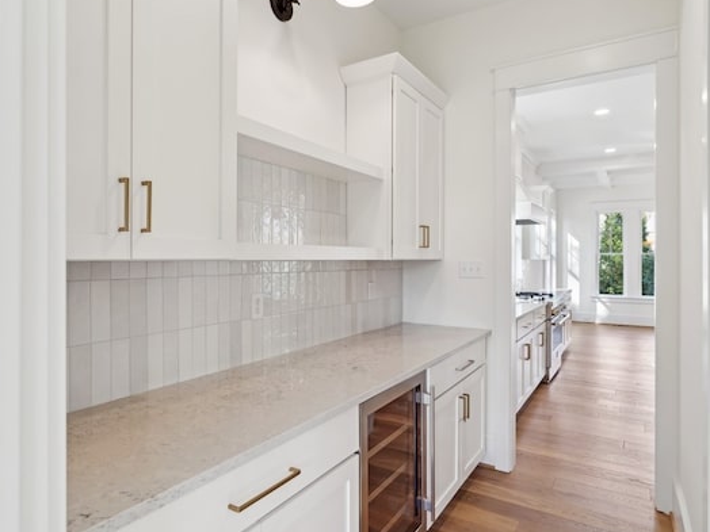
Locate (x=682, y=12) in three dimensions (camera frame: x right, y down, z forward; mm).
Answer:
(1488, -1154, 2082)

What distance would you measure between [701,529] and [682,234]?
1.26m

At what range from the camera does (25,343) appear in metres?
0.43

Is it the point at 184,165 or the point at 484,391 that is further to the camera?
the point at 484,391

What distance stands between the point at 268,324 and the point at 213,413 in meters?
0.71

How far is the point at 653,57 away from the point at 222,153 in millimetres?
2247

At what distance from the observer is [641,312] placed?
8322mm

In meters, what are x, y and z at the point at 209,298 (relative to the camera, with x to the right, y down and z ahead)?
(-0.54, 0.12, 1.66)

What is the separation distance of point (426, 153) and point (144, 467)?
7.14 feet

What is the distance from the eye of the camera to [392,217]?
2333mm

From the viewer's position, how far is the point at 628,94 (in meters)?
4.33

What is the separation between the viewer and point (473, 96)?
2763 millimetres

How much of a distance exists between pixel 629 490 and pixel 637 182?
7.39 metres

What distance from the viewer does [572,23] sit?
2.51 metres

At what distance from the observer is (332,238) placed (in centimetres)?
234

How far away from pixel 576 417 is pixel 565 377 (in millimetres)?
1327

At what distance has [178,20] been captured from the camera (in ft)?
3.97

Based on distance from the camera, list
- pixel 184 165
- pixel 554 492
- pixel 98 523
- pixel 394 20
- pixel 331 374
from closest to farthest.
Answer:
pixel 98 523 < pixel 184 165 < pixel 331 374 < pixel 554 492 < pixel 394 20

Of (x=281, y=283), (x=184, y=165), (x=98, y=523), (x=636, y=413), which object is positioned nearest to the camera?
(x=98, y=523)

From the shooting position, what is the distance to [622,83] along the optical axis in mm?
4080

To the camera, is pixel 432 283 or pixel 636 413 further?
pixel 636 413

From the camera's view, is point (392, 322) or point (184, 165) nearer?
point (184, 165)

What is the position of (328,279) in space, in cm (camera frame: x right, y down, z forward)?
(-14, 7, 232)
